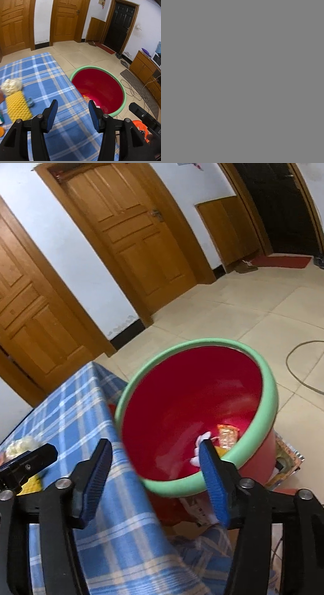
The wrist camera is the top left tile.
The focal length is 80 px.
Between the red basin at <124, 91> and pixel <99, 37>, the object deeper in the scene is pixel <99, 37>.
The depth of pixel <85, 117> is 0.176 meters.
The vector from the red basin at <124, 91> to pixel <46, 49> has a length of 1.673 meters.
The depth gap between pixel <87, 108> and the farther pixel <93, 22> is 1.553 meters.
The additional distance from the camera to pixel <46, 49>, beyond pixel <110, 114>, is 1.251 meters.
